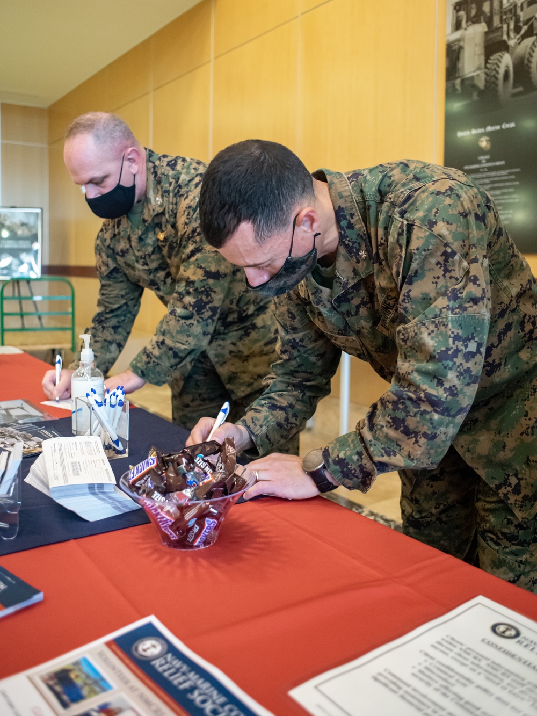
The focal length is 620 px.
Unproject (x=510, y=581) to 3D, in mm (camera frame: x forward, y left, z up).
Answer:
(1259, -494, -456)

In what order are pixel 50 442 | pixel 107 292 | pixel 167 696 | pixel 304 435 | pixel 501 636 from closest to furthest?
1. pixel 167 696
2. pixel 501 636
3. pixel 50 442
4. pixel 107 292
5. pixel 304 435

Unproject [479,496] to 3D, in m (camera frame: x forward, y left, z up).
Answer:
(1.31, -0.45, -0.29)

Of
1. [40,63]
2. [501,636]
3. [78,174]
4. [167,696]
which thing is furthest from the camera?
[40,63]

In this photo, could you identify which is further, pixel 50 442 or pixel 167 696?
pixel 50 442

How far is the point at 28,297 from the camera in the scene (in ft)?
18.6

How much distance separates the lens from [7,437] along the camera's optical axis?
1345 mm

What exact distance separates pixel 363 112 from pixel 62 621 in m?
3.45

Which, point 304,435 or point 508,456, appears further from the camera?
point 304,435

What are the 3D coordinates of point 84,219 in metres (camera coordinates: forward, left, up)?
(7.59, 2.27, 1.71)

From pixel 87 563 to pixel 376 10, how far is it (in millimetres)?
3495

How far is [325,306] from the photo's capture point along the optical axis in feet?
4.08

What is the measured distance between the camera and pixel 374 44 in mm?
3443

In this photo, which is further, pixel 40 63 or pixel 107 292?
pixel 40 63

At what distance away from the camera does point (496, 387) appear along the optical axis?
1.18m

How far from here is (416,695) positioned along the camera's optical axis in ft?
1.86

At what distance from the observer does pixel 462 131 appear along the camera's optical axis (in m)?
3.01

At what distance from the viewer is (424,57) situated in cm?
317

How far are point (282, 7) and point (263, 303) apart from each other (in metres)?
3.03

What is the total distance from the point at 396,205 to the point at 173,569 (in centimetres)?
69

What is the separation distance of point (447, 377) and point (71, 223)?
25.6ft

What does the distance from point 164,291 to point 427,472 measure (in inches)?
43.9

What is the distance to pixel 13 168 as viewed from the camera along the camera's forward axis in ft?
27.6
